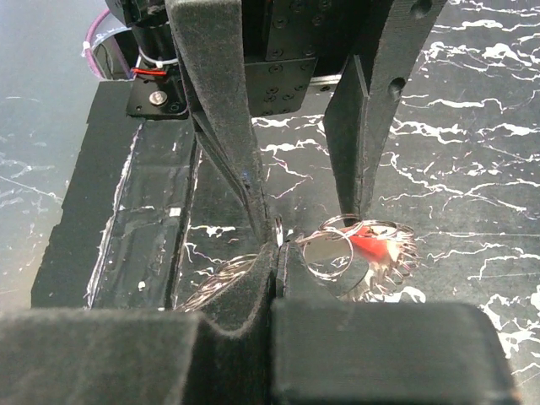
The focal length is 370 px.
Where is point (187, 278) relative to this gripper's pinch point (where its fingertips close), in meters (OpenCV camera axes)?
(-0.077, 0.048, 0.181)

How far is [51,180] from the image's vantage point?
39.0 cm

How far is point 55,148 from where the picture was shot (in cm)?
40.9

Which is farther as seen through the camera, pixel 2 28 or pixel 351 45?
pixel 2 28

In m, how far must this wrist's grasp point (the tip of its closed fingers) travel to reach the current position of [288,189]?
0.219

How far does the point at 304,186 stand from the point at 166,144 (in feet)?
0.514

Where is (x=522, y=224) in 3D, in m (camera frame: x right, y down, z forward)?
(0.241, 0.021, 0.328)

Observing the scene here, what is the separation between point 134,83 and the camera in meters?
0.440

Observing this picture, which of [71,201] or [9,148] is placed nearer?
[71,201]

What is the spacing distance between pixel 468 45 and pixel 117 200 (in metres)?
0.453

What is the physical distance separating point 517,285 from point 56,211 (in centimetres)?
43.5

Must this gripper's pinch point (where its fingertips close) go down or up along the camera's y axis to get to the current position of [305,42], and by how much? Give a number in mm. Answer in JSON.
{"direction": "up", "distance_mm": 86}

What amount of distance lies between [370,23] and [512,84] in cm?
37.3

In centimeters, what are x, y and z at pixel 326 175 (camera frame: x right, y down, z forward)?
(5.8, -2.8, 36.9)

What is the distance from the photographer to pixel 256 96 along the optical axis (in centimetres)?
18.2

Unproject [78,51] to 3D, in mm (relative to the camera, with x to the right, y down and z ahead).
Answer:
(-240, -190, 481)

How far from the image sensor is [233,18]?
0.115 meters

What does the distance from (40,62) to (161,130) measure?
0.201 metres

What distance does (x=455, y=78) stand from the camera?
0.419 metres

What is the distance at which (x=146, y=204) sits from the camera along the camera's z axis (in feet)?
1.215

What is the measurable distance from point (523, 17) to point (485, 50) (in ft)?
0.305

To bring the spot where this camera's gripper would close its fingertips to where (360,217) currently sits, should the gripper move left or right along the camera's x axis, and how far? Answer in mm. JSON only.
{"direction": "right", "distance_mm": 40}

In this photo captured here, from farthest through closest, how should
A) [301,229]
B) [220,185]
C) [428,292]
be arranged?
[220,185]
[301,229]
[428,292]

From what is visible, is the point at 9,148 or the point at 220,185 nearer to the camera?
the point at 220,185

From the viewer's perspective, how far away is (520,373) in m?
0.028

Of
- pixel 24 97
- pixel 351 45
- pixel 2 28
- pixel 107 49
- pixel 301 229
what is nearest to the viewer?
pixel 351 45

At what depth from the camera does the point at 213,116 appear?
14.0 cm
